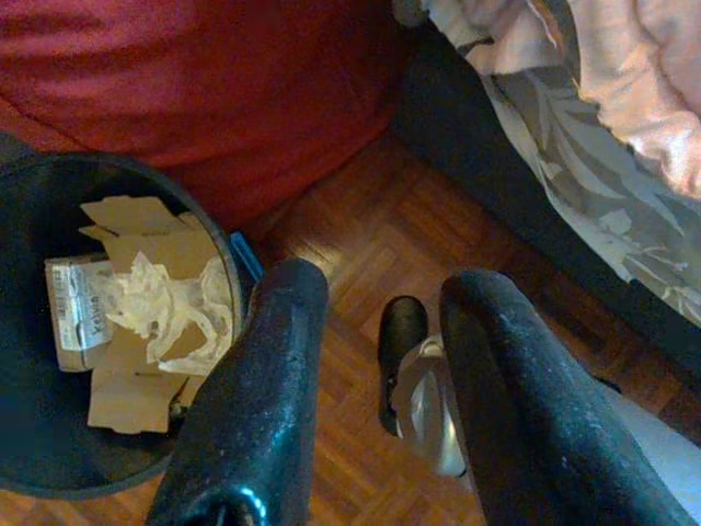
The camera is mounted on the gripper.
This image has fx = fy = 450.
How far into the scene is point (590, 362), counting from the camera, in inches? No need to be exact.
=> about 26 inches
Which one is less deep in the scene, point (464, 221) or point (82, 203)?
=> point (82, 203)
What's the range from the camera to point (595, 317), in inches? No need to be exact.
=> about 25 inches
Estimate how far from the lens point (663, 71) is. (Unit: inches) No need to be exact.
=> about 10 inches
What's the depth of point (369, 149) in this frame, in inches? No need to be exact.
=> about 26 inches
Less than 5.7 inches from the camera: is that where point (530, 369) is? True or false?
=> true
